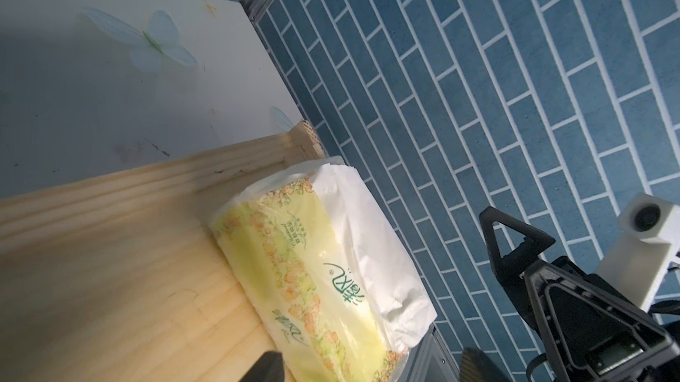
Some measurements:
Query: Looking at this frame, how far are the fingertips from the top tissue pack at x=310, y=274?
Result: 51 millimeters
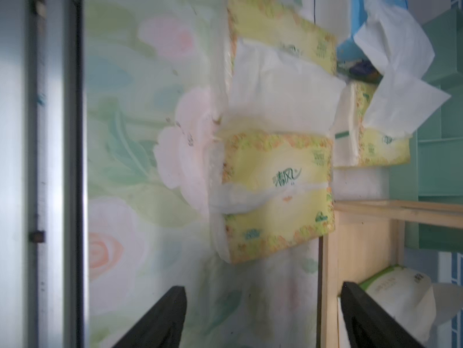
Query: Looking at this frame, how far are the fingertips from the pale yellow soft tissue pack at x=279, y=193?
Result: 90 millimeters
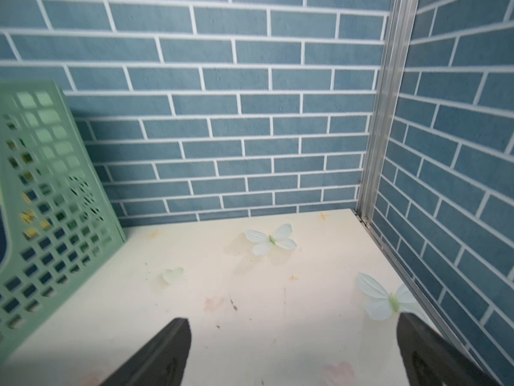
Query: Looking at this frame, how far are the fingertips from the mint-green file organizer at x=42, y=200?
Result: 424 millimeters
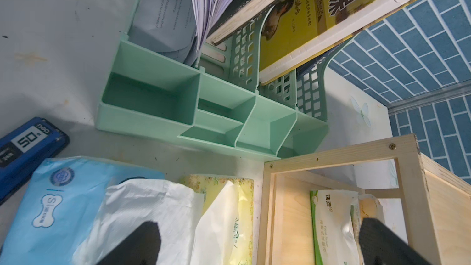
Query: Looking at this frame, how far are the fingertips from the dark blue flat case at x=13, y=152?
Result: 217 millimeters
